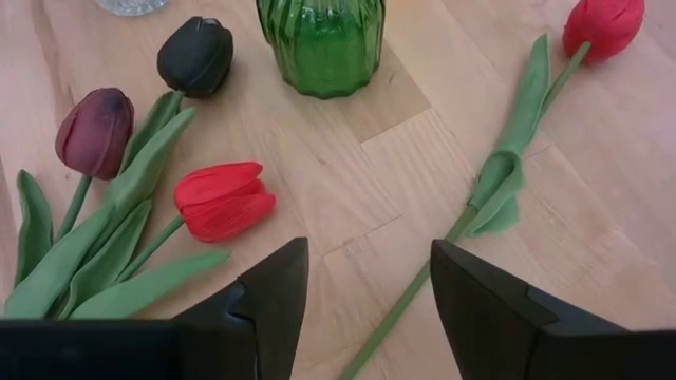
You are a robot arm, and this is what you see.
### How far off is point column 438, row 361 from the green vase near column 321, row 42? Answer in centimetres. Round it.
About 16 centimetres apart.

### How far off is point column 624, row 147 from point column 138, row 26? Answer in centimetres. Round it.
About 30 centimetres apart.

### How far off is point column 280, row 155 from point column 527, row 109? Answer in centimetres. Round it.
About 13 centimetres apart.

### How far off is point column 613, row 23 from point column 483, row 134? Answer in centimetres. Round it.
About 8 centimetres apart.

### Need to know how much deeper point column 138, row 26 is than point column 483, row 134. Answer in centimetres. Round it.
The gap is 3 centimetres.

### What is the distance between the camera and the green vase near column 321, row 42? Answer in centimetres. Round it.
16 centimetres.

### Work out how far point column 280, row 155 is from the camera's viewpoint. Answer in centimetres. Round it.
Estimated at 19 centimetres.

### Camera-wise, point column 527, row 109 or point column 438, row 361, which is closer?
Going with point column 438, row 361.

